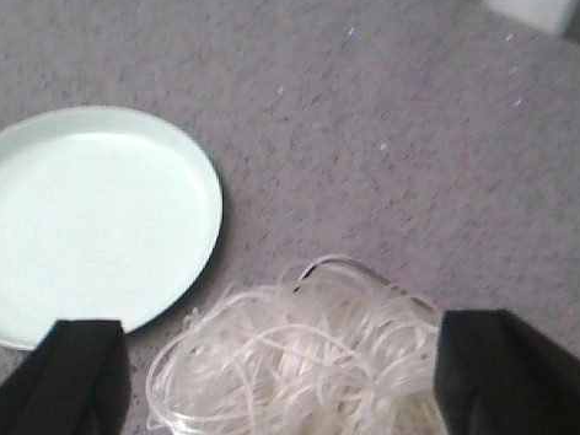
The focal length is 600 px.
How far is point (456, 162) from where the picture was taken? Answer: 17.4 in.
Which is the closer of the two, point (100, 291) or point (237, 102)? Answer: Point (100, 291).
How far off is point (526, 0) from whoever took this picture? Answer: 20.4 in.
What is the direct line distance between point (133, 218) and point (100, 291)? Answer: 2.2 in.
